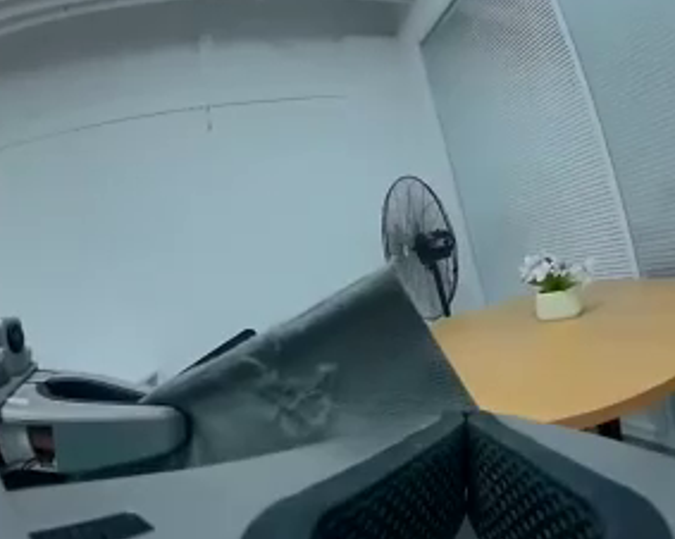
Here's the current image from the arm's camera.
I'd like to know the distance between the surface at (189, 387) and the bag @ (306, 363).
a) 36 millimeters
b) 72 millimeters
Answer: b) 72 millimeters
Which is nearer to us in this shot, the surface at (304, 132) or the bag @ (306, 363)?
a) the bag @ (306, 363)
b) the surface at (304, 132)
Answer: a) the bag @ (306, 363)
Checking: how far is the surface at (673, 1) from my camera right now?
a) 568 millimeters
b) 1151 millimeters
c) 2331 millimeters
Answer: a) 568 millimeters
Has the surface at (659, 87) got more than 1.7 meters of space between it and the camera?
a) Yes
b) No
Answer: b) No
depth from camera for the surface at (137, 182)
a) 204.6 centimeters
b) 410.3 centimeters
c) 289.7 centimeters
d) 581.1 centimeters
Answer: a) 204.6 centimeters
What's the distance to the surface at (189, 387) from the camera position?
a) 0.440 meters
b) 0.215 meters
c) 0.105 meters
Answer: b) 0.215 meters
